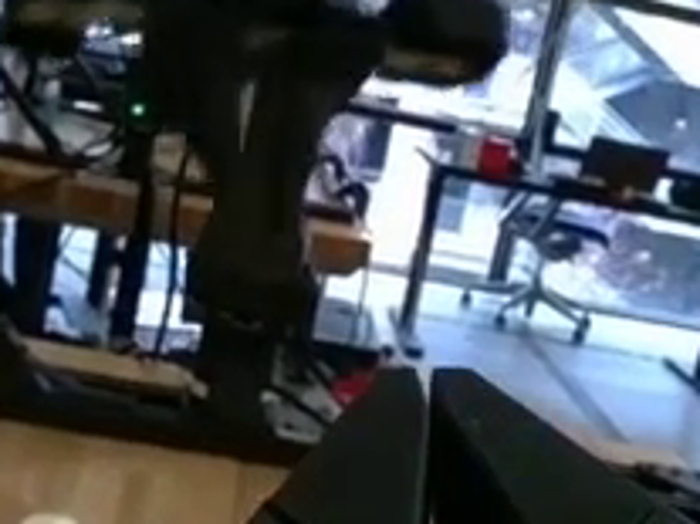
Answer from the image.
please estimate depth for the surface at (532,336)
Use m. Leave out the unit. 4.54
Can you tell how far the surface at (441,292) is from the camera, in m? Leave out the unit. 4.54
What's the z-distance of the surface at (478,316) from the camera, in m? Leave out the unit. 4.63
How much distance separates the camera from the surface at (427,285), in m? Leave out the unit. 4.52
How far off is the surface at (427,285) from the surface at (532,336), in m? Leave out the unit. 0.48
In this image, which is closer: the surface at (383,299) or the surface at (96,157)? surface at (96,157)
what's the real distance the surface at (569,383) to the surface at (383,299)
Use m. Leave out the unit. 0.87
